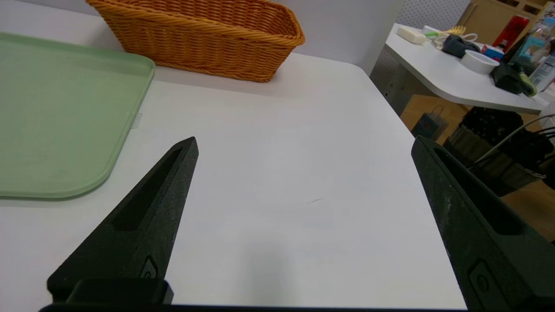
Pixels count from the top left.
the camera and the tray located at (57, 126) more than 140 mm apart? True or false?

true

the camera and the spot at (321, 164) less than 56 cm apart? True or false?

true

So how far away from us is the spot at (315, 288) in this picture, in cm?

Roughly 22.2 cm from the viewpoint.

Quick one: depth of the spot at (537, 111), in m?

I'd estimate 0.714 m.

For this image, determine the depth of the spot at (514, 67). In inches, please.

It's 34.4 in away.

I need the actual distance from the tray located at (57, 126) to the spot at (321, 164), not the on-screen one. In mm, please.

roughly 285 mm

